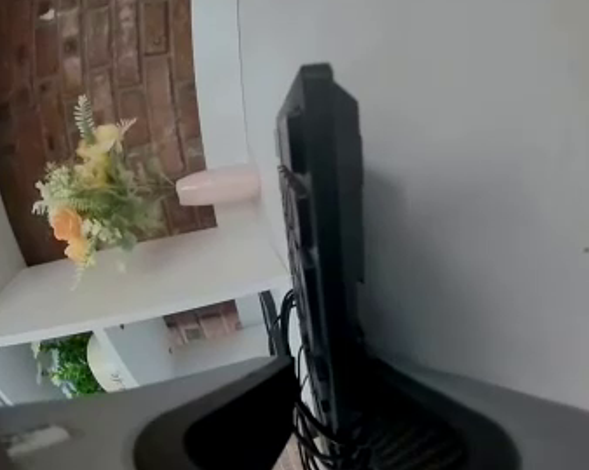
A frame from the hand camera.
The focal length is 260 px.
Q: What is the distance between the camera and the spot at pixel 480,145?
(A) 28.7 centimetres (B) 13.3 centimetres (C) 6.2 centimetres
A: (C) 6.2 centimetres
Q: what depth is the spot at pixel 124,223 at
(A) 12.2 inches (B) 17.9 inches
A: (A) 12.2 inches
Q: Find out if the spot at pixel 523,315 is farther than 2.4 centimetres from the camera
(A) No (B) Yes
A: (B) Yes
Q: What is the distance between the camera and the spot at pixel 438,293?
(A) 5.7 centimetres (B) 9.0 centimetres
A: (B) 9.0 centimetres
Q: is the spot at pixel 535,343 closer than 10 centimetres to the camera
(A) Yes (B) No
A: (A) Yes
